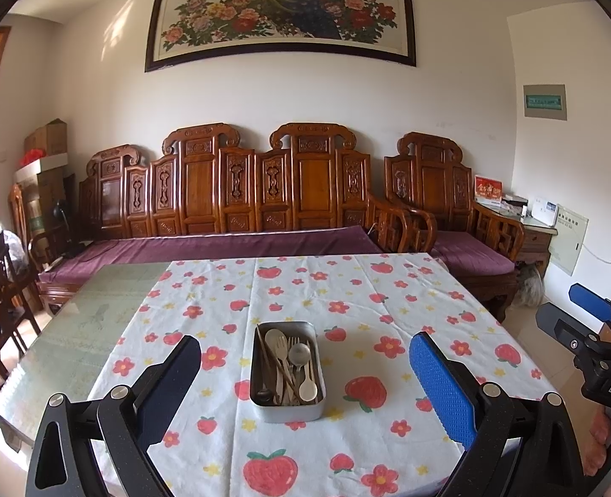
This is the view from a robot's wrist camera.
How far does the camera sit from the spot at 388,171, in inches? Depth: 60.9 in.
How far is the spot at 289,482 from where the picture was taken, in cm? 25.6 cm or so.
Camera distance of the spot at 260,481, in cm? Approximately 25.4 cm.
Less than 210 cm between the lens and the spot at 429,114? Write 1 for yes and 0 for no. 1
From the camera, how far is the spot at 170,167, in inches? Maybe 56.6 in.
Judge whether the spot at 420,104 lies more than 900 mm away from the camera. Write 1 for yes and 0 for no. 1
